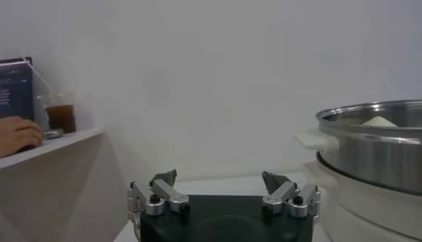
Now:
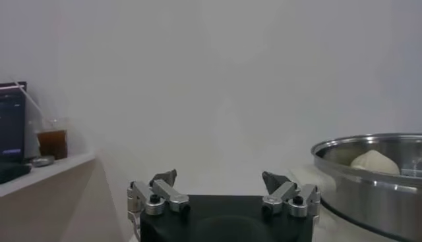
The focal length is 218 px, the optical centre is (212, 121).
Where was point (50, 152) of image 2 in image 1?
[59, 126]
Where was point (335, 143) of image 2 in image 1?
[341, 110]
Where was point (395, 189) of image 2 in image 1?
[399, 142]
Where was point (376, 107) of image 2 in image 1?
[384, 79]
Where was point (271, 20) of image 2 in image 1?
out of view
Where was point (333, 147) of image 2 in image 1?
[339, 115]
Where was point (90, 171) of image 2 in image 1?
[98, 145]
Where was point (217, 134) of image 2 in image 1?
[222, 108]
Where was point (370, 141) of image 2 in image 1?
[376, 108]
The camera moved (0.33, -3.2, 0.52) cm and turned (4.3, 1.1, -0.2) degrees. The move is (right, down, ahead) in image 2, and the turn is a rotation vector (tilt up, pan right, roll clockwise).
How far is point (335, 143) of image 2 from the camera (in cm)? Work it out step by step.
Same point in image 1: (341, 110)
Lens distortion: small
Without the rotation = (341, 110) rotated by (-4.3, -1.1, 0.2) degrees = (335, 127)
Parallax in y = 127 - 143 = -16 px
Pixels from centre = 127 - 121 = 6 px
Depth = (focal length × move down - pixels from centre × move ahead) / parallax = (218 × (-3.2) - 6 × 0.52) / (-16) = (-697.6 - 3.12) / (-16) = -700.72 / (-16) = 43.8 cm
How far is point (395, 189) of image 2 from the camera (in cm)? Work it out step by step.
Same point in image 1: (399, 142)
Lens distortion: small
Without the rotation = (399, 142) rotated by (-4.3, -1.1, 0.2) degrees = (394, 159)
Parallax in y = 159 - 189 = -30 px
Pixels from centre = 159 - 121 = 38 px
Depth = (focal length × move down - pixels from centre × move ahead) / parallax = (218 × (-3.2) - 38 × 0.52) / (-30) = (-697.6 - 19.76) / (-30) = -717.36 / (-30) = 23.9 cm
